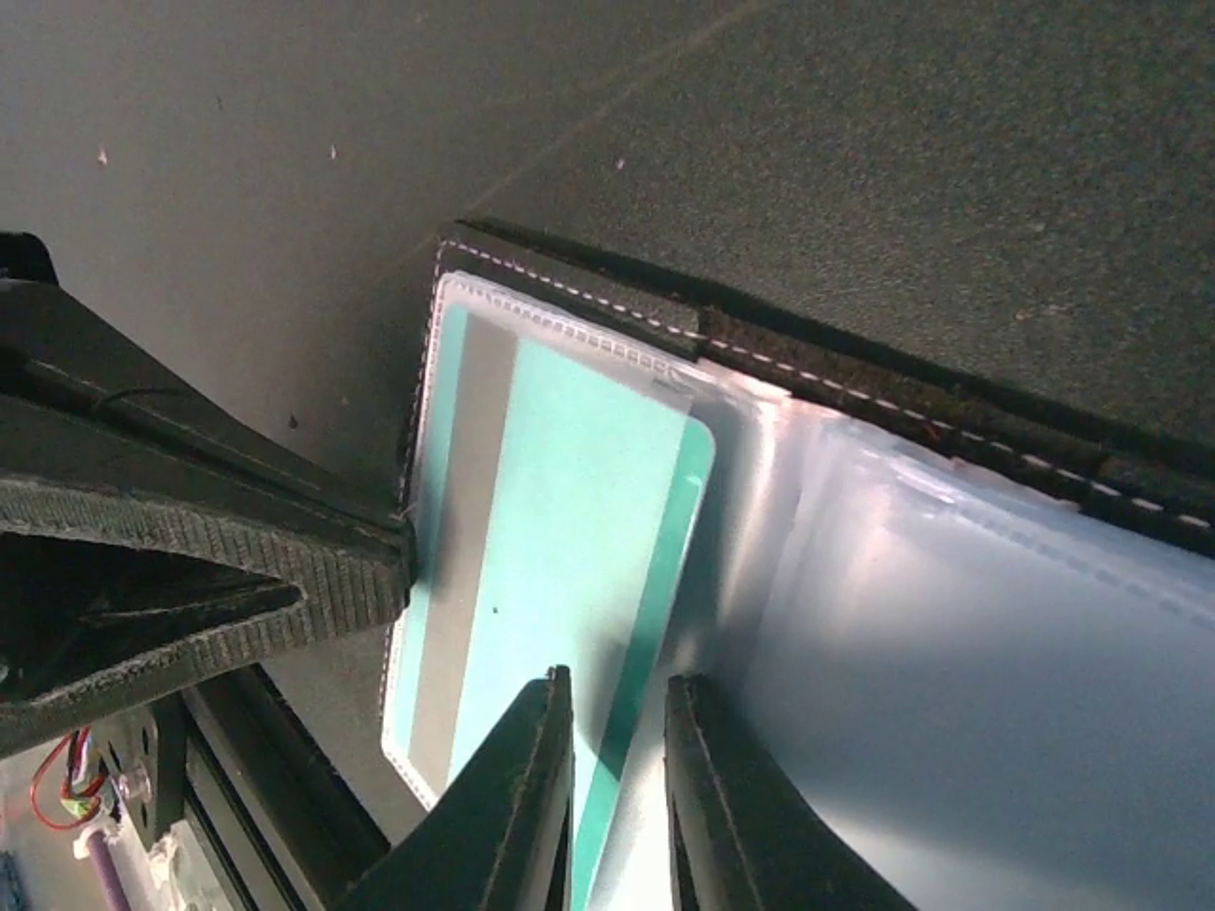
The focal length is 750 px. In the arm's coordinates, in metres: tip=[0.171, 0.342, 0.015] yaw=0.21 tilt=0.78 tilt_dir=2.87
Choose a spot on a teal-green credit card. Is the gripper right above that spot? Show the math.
Teal-green credit card: pixel (562, 473)
Going straight down, the gripper lands at: (626, 713)
Offset right in the image ~ -0.012 m
Offset up in the image ~ 0.030 m
Image right, in the arm's axes = (cos(yaw), sin(yaw)) = (cos(0.21), sin(0.21)) = (0.978, 0.208)
Image up, in the arm's axes = (-sin(yaw), cos(yaw)) = (-0.208, 0.978)
Move = offset right * image right + offset up * image up = -0.012 * (0.978, 0.208) + 0.030 * (-0.208, 0.978) = (-0.018, 0.027) m
Target = tip + move = (0.171, 0.342) + (-0.018, 0.027) = (0.153, 0.369) m
Length of the move = sqrt((-0.018)**2 + 0.027**2) = 0.032 m
Lined up (within 0.02 m)? 0.032 >= 0.02, so no
